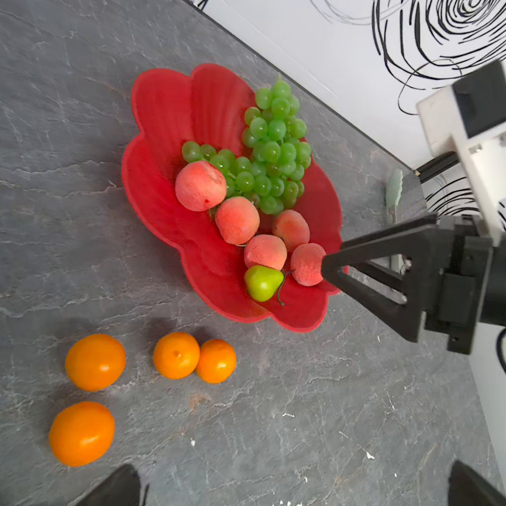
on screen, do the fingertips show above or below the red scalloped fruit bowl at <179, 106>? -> The fingertips appear below the red scalloped fruit bowl at <179, 106> in the picture.
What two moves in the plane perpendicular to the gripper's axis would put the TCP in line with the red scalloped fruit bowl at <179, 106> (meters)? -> It's 0.105 meters to the left and 0.090 meters up in the gripper's frame.
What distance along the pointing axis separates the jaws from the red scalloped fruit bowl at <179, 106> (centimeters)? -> Approx. 27.6 centimeters.
